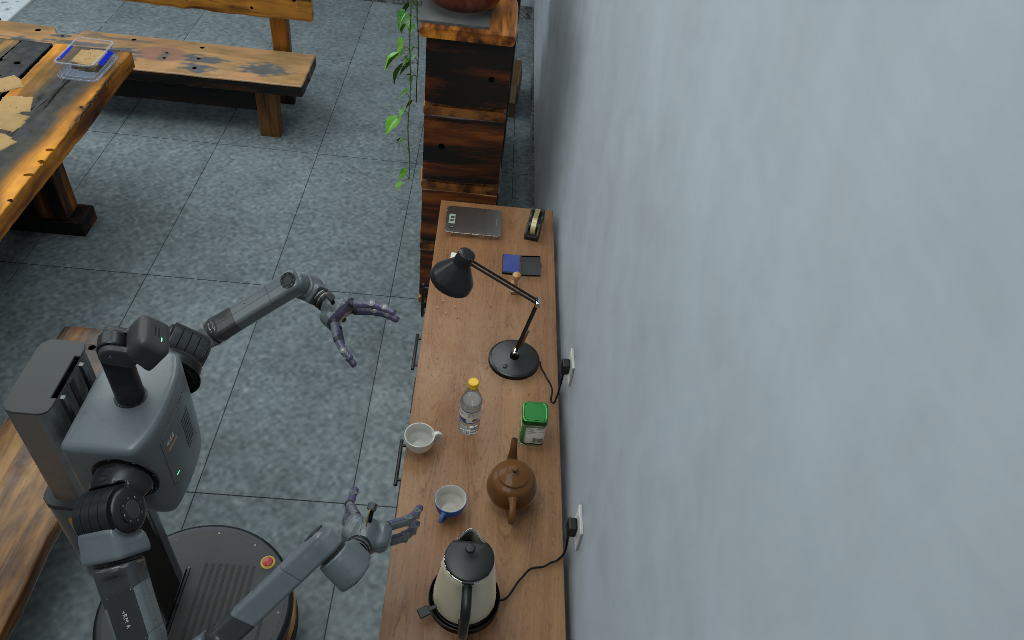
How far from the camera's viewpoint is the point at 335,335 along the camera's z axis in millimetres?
2149

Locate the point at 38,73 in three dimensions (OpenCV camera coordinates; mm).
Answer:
(-2239, -1165, 3644)

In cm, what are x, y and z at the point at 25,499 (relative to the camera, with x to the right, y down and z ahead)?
(-154.9, 57.1, 245.4)

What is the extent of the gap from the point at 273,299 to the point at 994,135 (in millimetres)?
1943

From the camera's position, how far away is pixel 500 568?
2.03 meters

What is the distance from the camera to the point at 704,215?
1.12 m

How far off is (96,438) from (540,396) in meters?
1.28

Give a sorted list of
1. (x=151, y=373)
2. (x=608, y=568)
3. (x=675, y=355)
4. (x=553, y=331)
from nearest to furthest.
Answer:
(x=675, y=355) → (x=608, y=568) → (x=151, y=373) → (x=553, y=331)

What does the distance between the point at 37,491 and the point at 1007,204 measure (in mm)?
2781

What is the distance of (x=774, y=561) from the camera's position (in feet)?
2.56

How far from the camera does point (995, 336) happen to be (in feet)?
1.59

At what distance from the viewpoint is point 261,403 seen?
333.5cm

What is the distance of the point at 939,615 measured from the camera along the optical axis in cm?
51.6

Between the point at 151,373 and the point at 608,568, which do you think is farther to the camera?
the point at 151,373

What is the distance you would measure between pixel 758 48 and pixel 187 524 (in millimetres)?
2709

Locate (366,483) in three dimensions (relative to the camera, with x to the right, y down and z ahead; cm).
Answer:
(-58.7, 66.0, 310.9)

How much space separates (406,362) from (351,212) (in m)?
1.17

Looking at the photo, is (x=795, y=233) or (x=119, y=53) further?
(x=119, y=53)

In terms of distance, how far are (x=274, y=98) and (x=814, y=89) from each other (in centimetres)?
431.9

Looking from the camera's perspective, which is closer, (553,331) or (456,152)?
(553,331)

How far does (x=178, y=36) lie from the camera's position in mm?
5562

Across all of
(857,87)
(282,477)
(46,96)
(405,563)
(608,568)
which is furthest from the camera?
(46,96)

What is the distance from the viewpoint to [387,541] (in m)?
1.74
